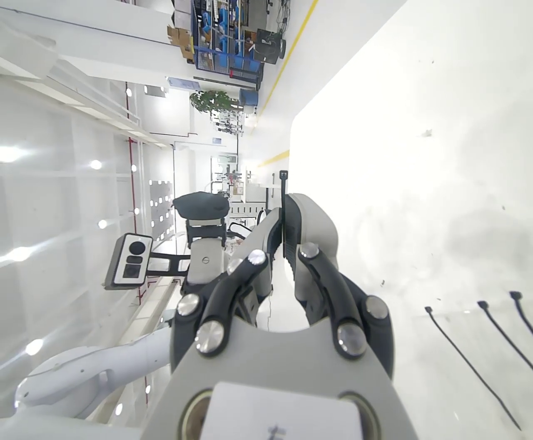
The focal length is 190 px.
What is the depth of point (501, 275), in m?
0.153
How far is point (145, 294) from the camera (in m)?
5.947
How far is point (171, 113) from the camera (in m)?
6.051
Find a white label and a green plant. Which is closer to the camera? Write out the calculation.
White label: pixel (241, 411), depth ≈ 4.2 cm
Green plant: pixel (206, 101), depth ≈ 484.8 cm
Compare the depths: 4.2 < 484.8
Answer: white label
